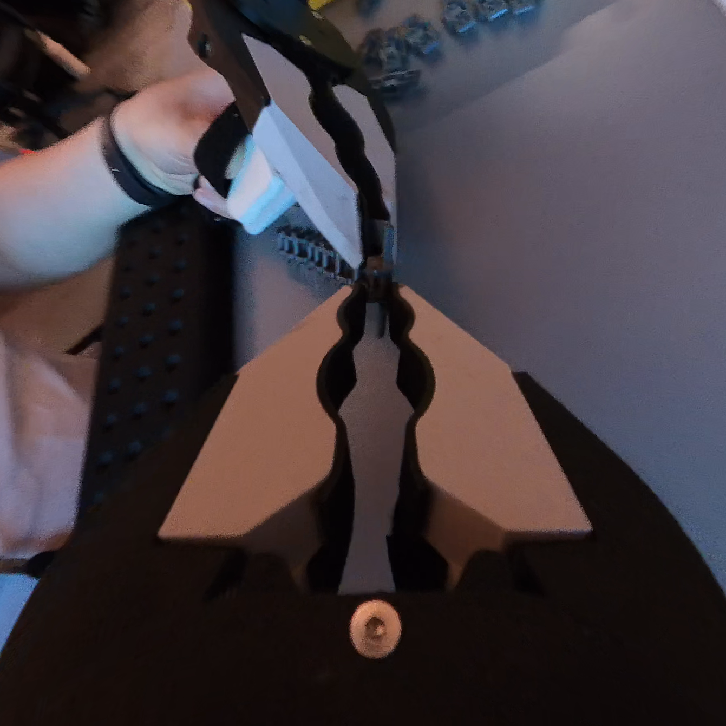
distance from camera to the spot at pixel [550, 136]	7.6 in
extra depth of the spot at pixel [38, 162] over the spot at pixel [646, 429]	6.2 in
closer one (the spot at pixel [232, 194], the spot at pixel [430, 317])	the spot at pixel [430, 317]
the spot at pixel [390, 165] observed depth	7.0 in
